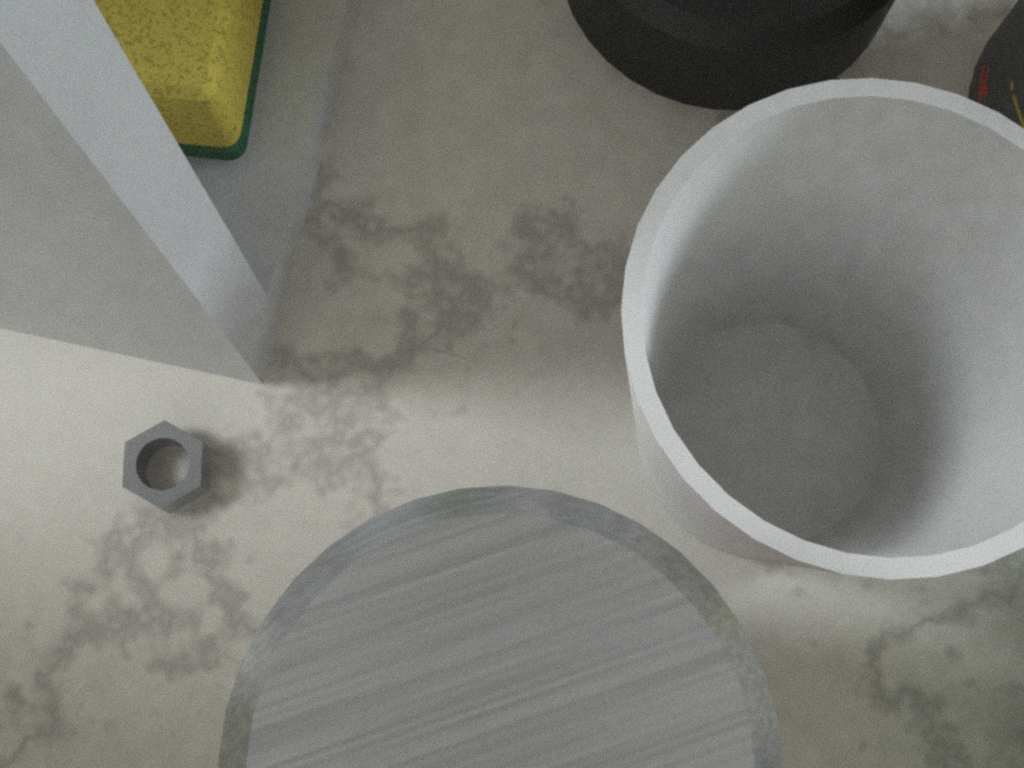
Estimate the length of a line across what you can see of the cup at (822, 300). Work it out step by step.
Physical span: about 7.5 cm
Edge pixels: (822, 82), (822, 570)
Span in pixels = 570 - 82 = 488 px
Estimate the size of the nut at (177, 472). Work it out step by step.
Physical span: about 2.0 cm
Edge pixels: (125, 443), (208, 490)
Span in pixels = sqrt((208 - 125)^2 + (490 - 443)^2) = 95 px
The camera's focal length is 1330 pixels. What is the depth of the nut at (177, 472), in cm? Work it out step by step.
Depth = focal length * physical span / span in pixels = 1330 * 2.0 / 95 = 28.0 cm
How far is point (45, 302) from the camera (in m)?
0.254
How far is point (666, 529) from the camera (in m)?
0.280
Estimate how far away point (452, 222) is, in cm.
29.6
